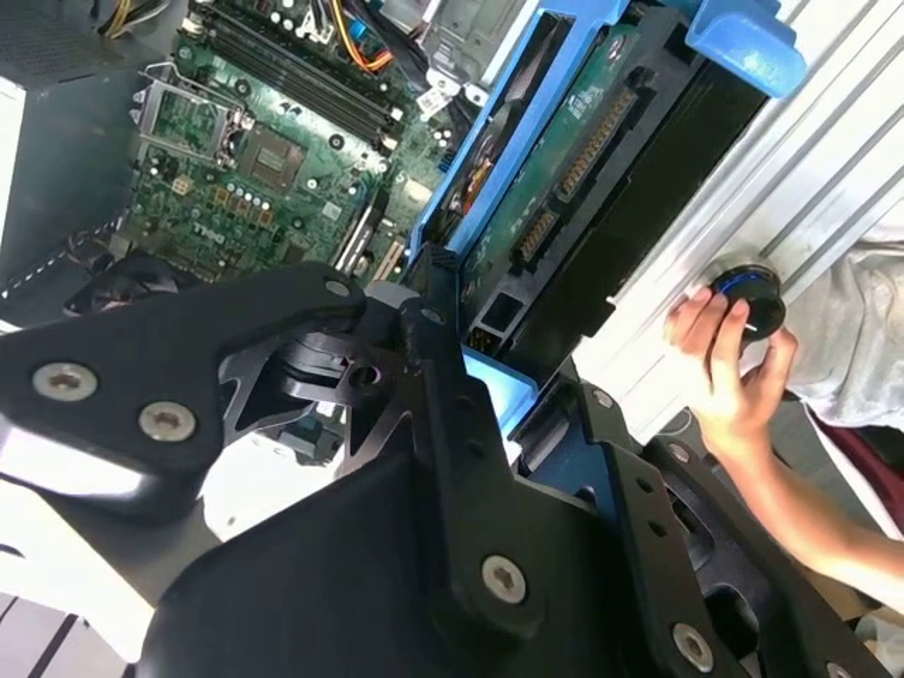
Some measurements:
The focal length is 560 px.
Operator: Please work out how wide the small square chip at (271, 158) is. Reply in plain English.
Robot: The true width of the small square chip at (271, 158) is 4.1 cm.
